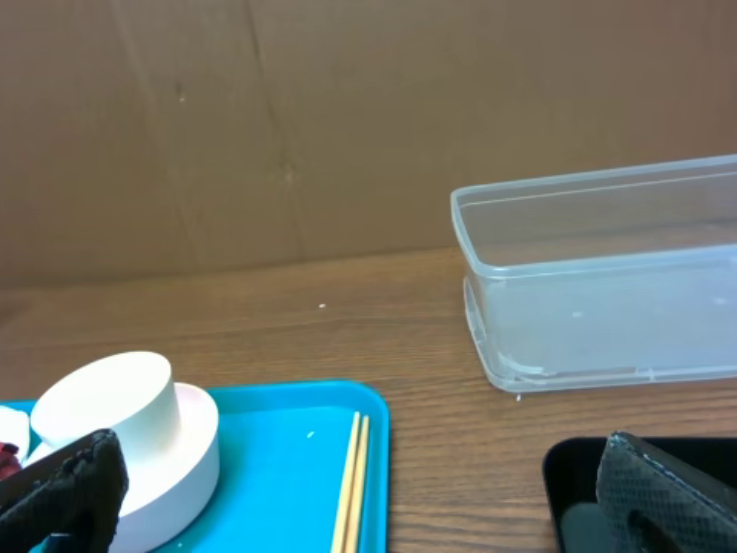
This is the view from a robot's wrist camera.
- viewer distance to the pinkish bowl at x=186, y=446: 294 mm.
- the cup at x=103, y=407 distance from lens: 273 mm.
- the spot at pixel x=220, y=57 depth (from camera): 541 mm.
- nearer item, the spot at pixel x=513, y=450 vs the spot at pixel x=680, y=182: The spot at pixel x=513, y=450.
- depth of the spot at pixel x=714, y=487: 70 mm.
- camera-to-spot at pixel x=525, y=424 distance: 344 mm.
